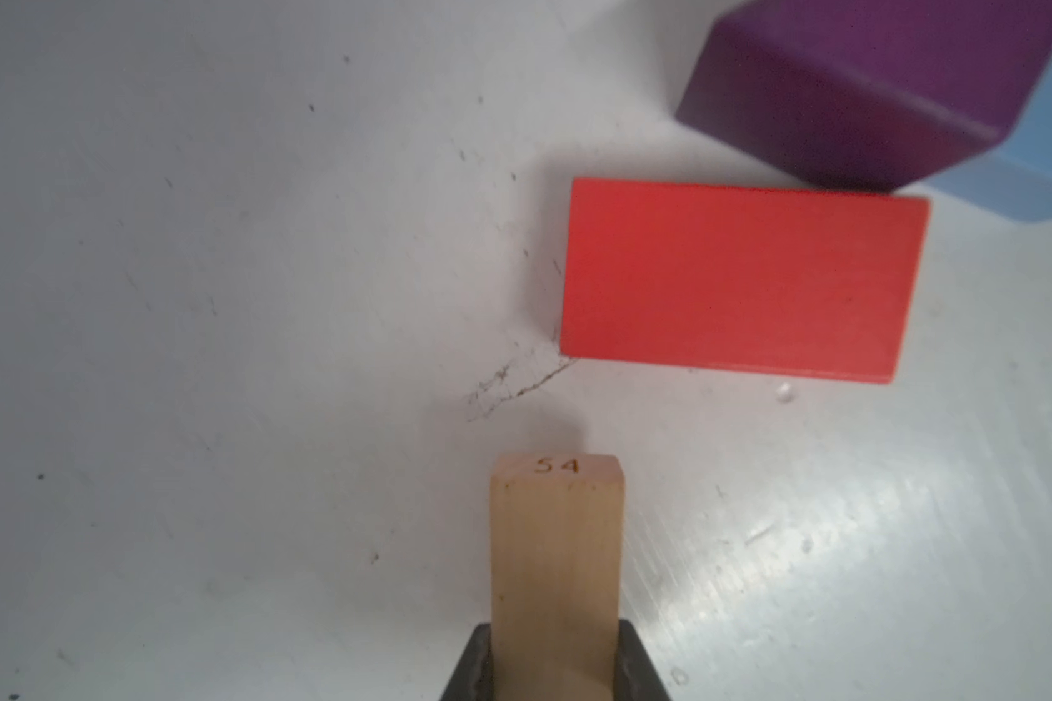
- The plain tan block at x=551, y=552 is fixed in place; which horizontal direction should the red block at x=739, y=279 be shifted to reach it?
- left
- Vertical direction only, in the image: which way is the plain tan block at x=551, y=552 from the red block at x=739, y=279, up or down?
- down
